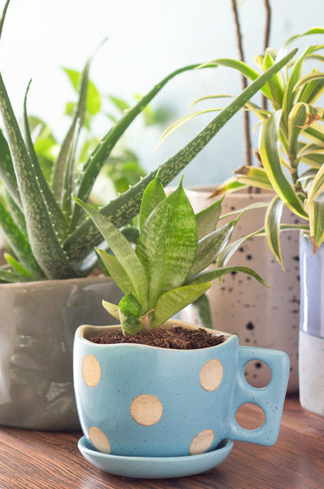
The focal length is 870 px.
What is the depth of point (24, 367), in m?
0.639
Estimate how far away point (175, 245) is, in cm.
53.8
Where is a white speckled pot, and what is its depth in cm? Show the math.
Pixel: (251, 295)
Endpoints: (238, 193), (288, 391)
Apparent size = sqrt((288 - 238)^2 + (391 - 193)^2) = 204 px
True size: about 17.3 cm
Distance from the camera = focal length * true size / apparent size = 870 * 17.3 / 204 = 73.8 cm
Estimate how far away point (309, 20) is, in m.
0.878
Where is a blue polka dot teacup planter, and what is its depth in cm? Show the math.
Pixel: (171, 395)
Endpoints: (75, 393), (283, 398)
Apparent size = sqrt((283 - 75)^2 + (398 - 393)^2) = 208 px
True size: about 12.9 cm
Distance from the camera = focal length * true size / apparent size = 870 * 12.9 / 208 = 54.0 cm
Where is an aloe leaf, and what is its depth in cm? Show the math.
Pixel: (166, 171)
Endpoints: (69, 255), (296, 51)
Apparent size = sqrt((296 - 69)^2 + (255 - 51)^2) = 305 px
True size: about 22.5 cm
Distance from the camera = focal length * true size / apparent size = 870 * 22.5 / 305 = 64.2 cm
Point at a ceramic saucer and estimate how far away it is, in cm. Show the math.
Pixel: (154, 462)
Endpoints: (84, 457), (220, 462)
Apparent size = sqrt((220 - 84)^2 + (462 - 457)^2) = 136 px
True size: about 8.5 cm
Distance from the camera = focal length * true size / apparent size = 870 * 8.5 / 136 = 54.4 cm
